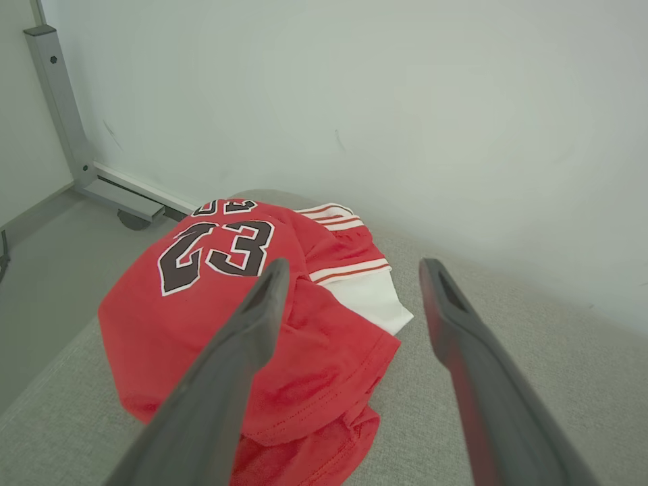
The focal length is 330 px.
i need the depth for the metal post near <57, 101>
I need it in cm. Tell me briefly. Looks like 56.5 centimeters.
What's the front-to-back distance from pixel <646, 407> to pixel <179, 148>, relative to the camera in cm? Tell me briefly. Roughly 33.0 centimeters farther from the camera.
Estimate the true distance between the metal post near <57, 101> and pixel <511, 252>. I need it in cm. Tell me briefly. About 79.7 centimeters apart.
Pixel <23, 231> is how far from the camera in cm? Tell me briefly. About 68.7 centimeters from the camera.
Estimate how far from the lens pixel <94, 418> is. I need it in cm. Tell me briefly. 22.9 centimeters or so.
how far away is pixel <592, 90> from the camera in this shot
I need it in cm. Tell me briefly. The camera is 35.0 centimeters from pixel <592, 90>.
Please tell me the depth of pixel <511, 252> as seen from the camera. I need it in cm. Tell me briefly. That's 51.9 centimeters.
